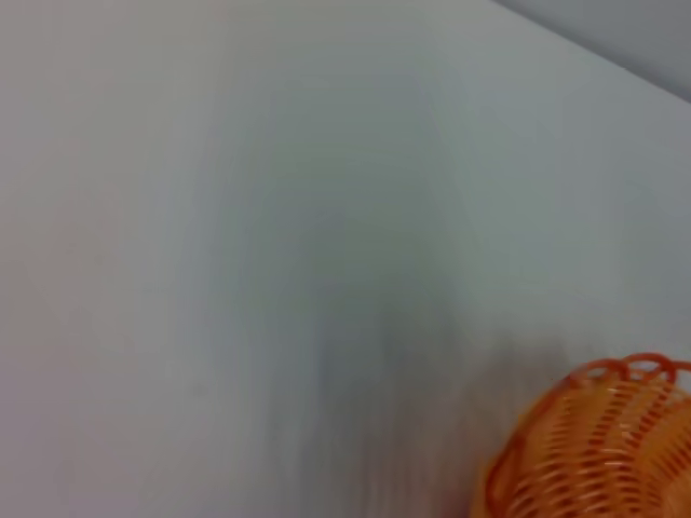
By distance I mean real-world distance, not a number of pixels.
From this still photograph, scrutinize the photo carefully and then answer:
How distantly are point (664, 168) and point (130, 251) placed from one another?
33.5 centimetres

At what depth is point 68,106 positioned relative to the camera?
198mm

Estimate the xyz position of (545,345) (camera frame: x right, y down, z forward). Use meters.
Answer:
(0.088, 0.036, 0.282)

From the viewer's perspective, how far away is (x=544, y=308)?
0.953ft

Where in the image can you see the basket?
(594, 454)

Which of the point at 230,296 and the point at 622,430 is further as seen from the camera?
the point at 622,430

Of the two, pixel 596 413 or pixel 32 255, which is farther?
pixel 596 413

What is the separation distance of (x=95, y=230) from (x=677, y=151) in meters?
0.37

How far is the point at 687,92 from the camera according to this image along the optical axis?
46.0cm

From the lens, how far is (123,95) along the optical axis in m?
0.21

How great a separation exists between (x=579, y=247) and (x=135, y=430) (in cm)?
23.0

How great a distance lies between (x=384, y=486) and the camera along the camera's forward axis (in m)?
0.21

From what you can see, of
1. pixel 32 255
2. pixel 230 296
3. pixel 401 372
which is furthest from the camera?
pixel 401 372

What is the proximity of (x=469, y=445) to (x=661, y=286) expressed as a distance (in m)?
0.17

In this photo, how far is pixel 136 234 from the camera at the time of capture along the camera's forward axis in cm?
19.5

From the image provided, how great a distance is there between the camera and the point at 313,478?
0.20 metres

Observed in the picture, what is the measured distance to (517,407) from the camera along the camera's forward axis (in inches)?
10.24

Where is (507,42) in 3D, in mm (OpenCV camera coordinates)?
(90, -116, 350)
